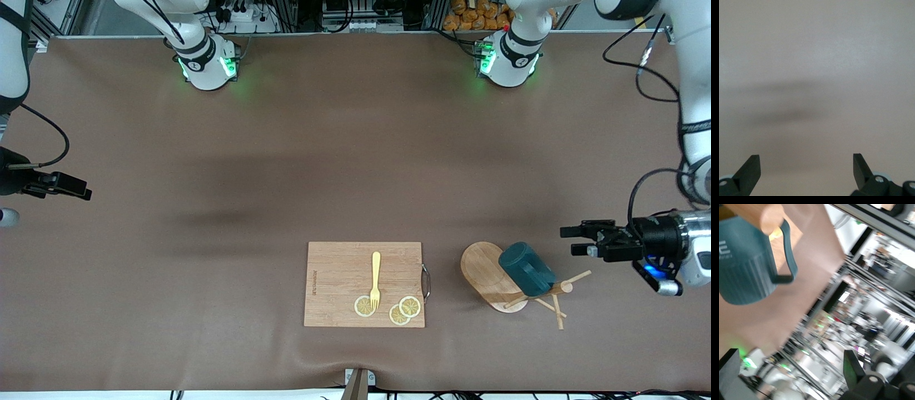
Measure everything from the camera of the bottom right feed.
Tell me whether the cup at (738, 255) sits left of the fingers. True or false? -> True
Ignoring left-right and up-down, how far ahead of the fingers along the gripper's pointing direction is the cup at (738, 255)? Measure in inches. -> 0.6
